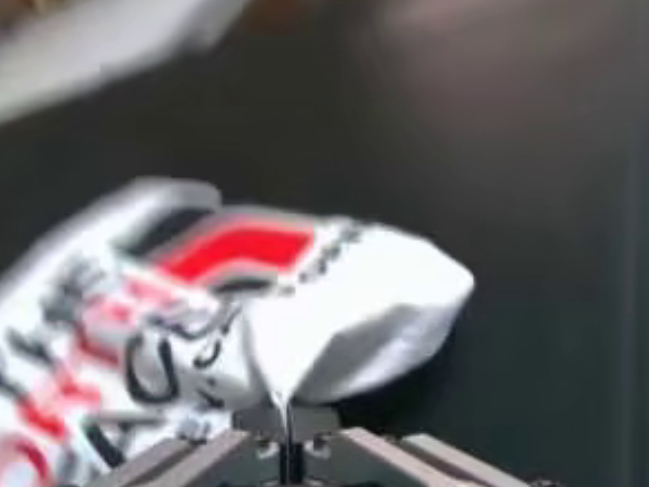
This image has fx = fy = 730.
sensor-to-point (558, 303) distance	24.0 cm
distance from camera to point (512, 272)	25.8 cm
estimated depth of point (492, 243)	27.2 cm
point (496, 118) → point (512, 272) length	9.2 cm
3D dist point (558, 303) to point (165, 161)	27.3 cm
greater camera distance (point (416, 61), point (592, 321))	Point (416, 61)
